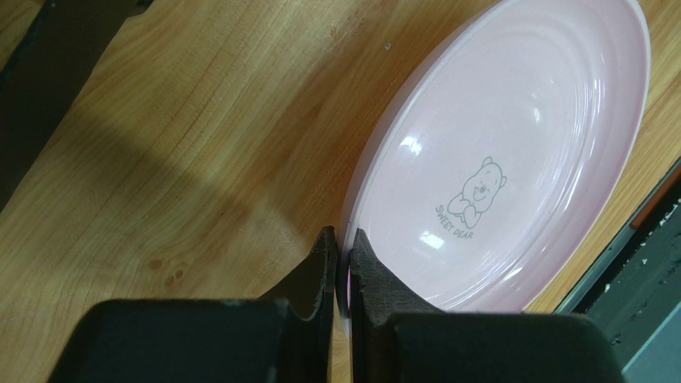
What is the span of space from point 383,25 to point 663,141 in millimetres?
247

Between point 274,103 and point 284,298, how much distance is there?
99 millimetres

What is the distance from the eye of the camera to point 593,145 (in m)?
0.196

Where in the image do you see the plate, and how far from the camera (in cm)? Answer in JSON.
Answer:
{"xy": [512, 135], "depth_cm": 17.6}

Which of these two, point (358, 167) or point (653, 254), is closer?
point (358, 167)

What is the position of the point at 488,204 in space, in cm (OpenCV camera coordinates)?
(8.0, 0.5, 19.2)

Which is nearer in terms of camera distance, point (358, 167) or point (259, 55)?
point (358, 167)

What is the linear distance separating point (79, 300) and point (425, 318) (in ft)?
0.570

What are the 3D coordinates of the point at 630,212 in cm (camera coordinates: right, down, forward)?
(23.0, 1.4, 27.5)

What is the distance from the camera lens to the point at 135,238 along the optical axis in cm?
14.9

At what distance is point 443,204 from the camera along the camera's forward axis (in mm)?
177

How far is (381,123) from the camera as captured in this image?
4.66 inches

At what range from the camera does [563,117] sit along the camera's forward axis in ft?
0.599

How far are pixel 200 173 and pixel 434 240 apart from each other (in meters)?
0.121

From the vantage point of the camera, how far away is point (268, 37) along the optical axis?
140mm

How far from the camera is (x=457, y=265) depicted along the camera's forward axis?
20.0 centimetres

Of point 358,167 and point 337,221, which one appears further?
point 337,221

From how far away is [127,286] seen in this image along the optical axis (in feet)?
0.507
